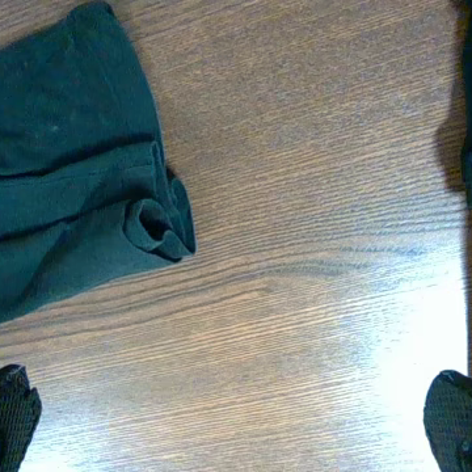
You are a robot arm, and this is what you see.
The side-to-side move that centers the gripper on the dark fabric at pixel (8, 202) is 6 inches left.
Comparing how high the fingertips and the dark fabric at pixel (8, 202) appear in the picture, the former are lower.
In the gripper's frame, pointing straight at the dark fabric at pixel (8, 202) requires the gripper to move down.
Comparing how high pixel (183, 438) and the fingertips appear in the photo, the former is lower.
